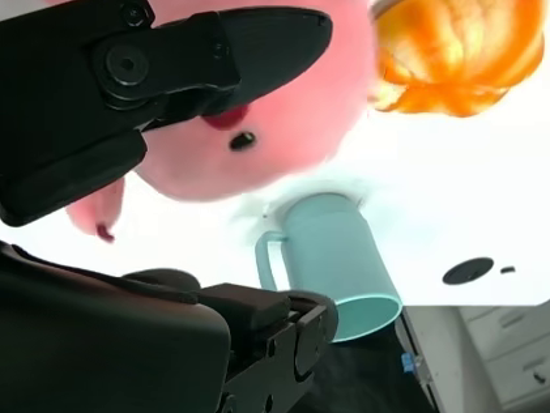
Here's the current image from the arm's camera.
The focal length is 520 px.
Going by depth from the camera, is point x=519, y=397 the nearer one relative to point x=355, y=203? -> Nope.
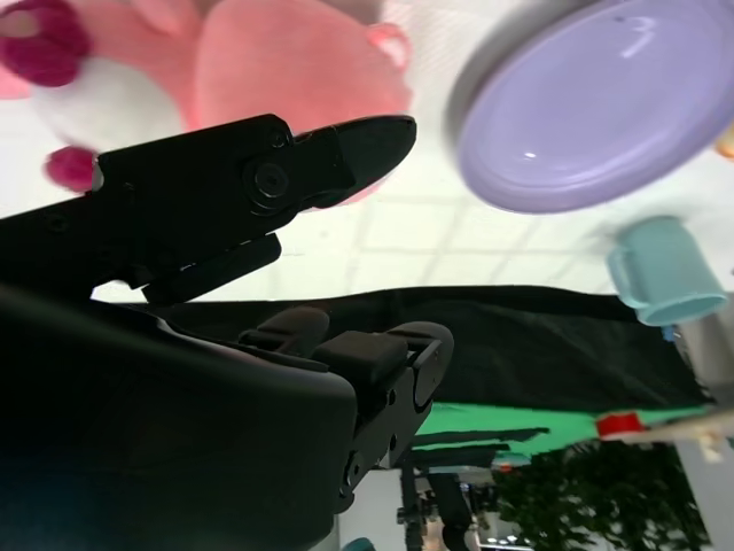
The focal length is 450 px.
Going by depth from the camera, is point x=622, y=336 the nearer one relative to point x=90, y=69? -> Nope.
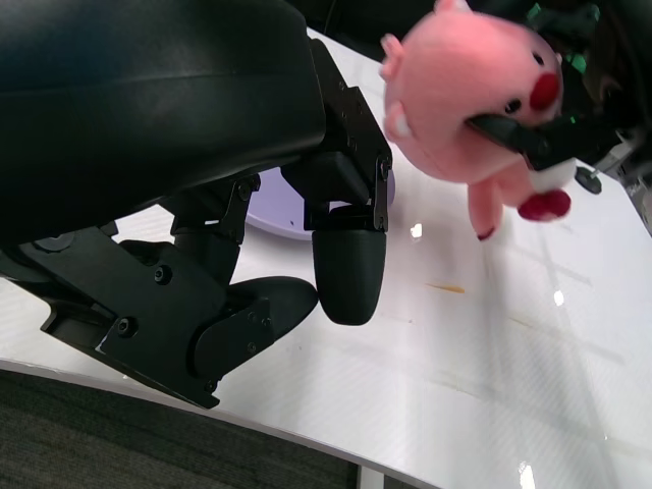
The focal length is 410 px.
Going by depth from the camera, is point x=480, y=42 the nearer one relative to point x=187, y=322? -> Nope.
